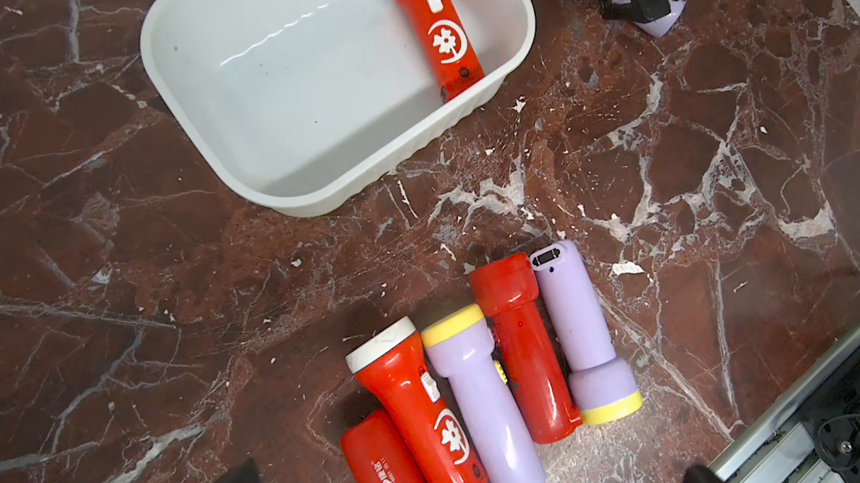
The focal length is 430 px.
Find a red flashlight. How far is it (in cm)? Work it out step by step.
Position in the image: (506, 289)
Edge pixels: (503, 359), (551, 343)
Size in pixels = √((551 − 503)² + (359 − 343)²) = 51 px
True size ≈ 3.4 cm
Distance from the camera = focal length × true size / size in pixels = 430 × 3.4 / 51 = 28.7 cm
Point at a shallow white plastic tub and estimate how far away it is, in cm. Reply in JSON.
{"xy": [283, 55], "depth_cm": 34.3}
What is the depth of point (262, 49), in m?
0.340
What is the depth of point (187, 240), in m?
0.305
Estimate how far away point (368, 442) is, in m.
0.264
